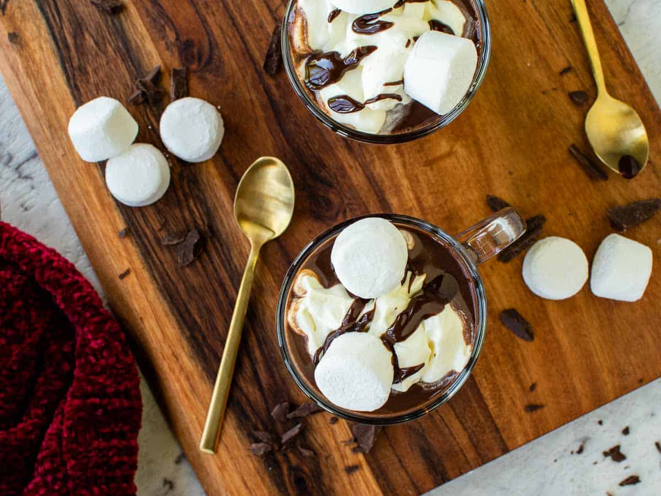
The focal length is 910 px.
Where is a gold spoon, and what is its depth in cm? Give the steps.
Location: (258, 228)
Edges: (207, 450), (274, 159)
Size in pixels = √((274 − 207)² + (450 − 159)²) = 299 px
Real size ≈ 13.3 cm
Distance = focal length × real size ÷ size in pixels = 910 × 13.3 ÷ 299 = 40.5 cm
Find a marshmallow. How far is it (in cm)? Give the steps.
Location: (440, 70)
Edges: (426, 106), (453, 36)
Size in pixels = √((453 − 426)² + (106 − 36)²) = 75 px
Real size ≈ 2.9 cm
Distance = focal length × real size ÷ size in pixels = 910 × 2.9 ÷ 75 = 35.2 cm
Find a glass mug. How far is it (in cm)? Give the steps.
Location: (468, 262)
Edges: (299, 384), (521, 218)
Size in pixels = √((521 − 299)² + (384 − 218)²) = 277 px
Real size ≈ 11.6 cm
Distance = focal length × real size ÷ size in pixels = 910 × 11.6 ÷ 277 = 38.1 cm
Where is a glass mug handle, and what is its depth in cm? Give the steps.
Location: (492, 235)
Edges: (466, 249), (522, 218)
Size in pixels = √((522 − 466)² + (249 − 218)²) = 64 px
Real size ≈ 2.7 cm
Distance = focal length × real size ÷ size in pixels = 910 × 2.7 ÷ 64 = 38.4 cm
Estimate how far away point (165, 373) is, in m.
0.413
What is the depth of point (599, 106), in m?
0.406
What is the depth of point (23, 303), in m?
0.417
